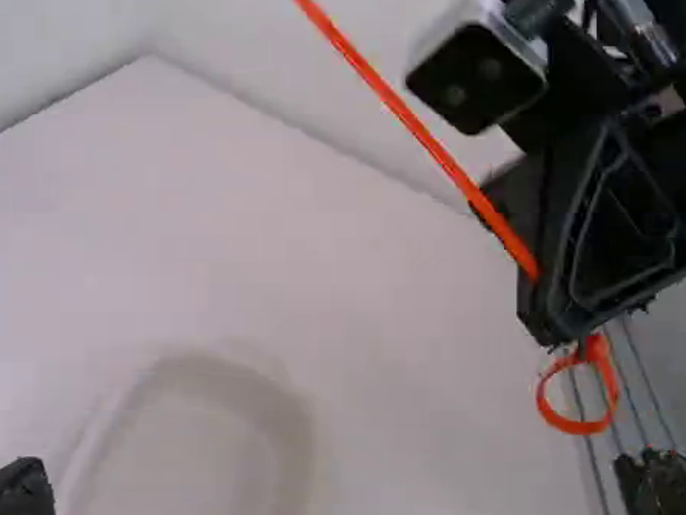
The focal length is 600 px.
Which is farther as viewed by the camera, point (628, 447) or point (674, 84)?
point (628, 447)

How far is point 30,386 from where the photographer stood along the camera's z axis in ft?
1.329

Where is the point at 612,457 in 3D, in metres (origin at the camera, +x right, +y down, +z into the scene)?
(0.270, 0.200, 0.594)

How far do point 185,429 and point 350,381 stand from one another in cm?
16.9

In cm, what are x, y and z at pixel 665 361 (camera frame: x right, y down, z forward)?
(56.6, 18.3, 104.6)

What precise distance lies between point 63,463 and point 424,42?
0.330 m

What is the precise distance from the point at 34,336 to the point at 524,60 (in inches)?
15.26

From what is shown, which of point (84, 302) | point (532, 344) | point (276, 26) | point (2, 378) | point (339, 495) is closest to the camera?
point (2, 378)

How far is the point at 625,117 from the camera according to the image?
0.222 meters

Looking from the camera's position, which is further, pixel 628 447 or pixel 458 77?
pixel 628 447

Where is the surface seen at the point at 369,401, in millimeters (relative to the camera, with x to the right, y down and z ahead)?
(24, 129, 538)

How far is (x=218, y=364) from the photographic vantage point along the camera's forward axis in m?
0.444

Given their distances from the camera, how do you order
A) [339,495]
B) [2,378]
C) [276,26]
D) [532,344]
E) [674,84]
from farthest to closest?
[276,26], [532,344], [339,495], [2,378], [674,84]

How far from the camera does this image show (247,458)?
1.420ft

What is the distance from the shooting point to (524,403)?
638 mm

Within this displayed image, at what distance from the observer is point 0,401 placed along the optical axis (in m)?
0.388

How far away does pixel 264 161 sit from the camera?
2.638 feet

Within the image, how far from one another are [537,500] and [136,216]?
1.518 feet

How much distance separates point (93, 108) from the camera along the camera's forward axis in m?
0.715

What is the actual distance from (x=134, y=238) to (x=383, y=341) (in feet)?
0.863

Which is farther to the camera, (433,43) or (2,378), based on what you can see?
(2,378)

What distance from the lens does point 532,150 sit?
0.813ft

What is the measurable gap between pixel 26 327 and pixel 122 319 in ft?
0.233
